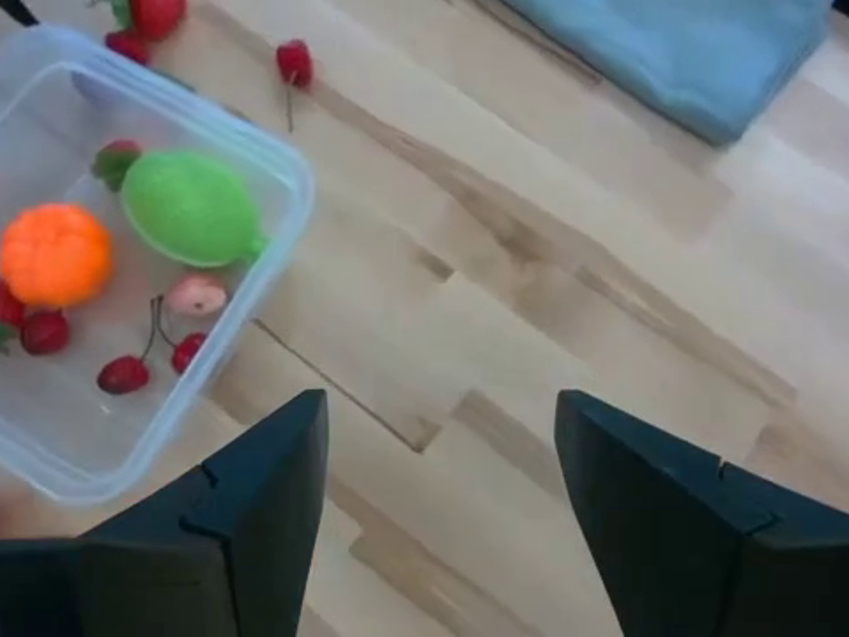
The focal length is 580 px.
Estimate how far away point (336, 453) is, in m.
0.287
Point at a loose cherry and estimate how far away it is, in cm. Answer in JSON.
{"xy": [296, 64], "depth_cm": 32.2}
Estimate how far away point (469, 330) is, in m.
0.301
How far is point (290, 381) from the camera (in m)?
0.296
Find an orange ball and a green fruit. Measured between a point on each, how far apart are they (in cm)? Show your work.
Orange ball: at (57, 253), depth: about 26.9 cm
Green fruit: at (193, 202), depth: about 26.4 cm
Offset in the image plane: about 7.0 cm
Depth offset = 26.9 - 26.4 = 0.5 cm
Straight-line distance = sqrt(offset in the image plane^2 + depth offset^2) = sqrt(7.0^2 + 0.5^2) = 7.0 cm
